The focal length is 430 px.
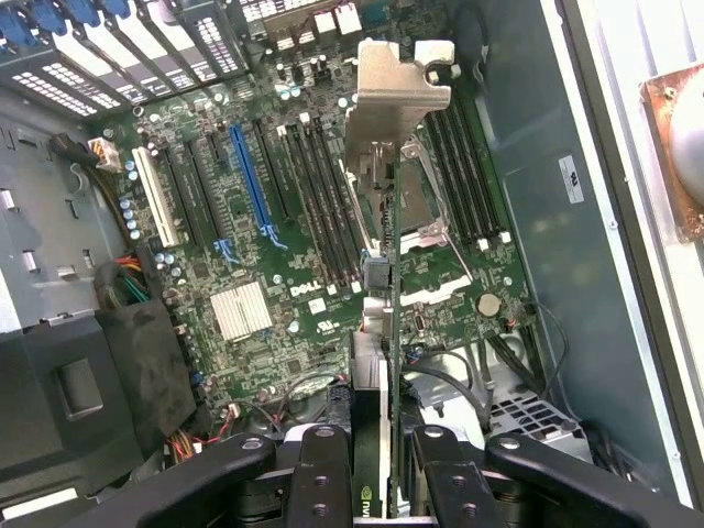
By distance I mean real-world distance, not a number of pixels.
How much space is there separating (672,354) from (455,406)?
135 millimetres

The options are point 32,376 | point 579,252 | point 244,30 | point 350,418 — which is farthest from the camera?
point 244,30

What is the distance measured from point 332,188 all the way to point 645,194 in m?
0.304

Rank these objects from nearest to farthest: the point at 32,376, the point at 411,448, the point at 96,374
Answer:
the point at 411,448, the point at 32,376, the point at 96,374

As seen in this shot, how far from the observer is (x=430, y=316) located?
1.268 ft

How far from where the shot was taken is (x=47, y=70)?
0.923ft

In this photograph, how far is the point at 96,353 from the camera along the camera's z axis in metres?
0.258

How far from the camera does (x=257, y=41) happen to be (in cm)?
35.6

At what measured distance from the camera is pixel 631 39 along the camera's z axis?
1.313ft

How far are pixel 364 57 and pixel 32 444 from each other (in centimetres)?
26.5

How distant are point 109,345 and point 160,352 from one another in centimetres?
5.9

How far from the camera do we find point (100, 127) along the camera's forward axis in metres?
0.371

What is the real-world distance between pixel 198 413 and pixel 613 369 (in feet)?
1.039

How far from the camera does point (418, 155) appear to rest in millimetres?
377

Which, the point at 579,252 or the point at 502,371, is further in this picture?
the point at 502,371

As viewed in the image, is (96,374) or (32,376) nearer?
(32,376)

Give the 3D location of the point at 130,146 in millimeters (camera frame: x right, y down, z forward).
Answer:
(-191, -106, 372)

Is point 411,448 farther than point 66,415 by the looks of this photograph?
No

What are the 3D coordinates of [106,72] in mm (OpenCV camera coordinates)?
(-175, -141, 306)

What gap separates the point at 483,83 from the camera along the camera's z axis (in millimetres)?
360

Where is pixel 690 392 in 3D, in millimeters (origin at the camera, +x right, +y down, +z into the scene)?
(193, 70, 243)

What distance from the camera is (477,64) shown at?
351 millimetres

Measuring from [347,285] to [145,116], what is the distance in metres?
0.228
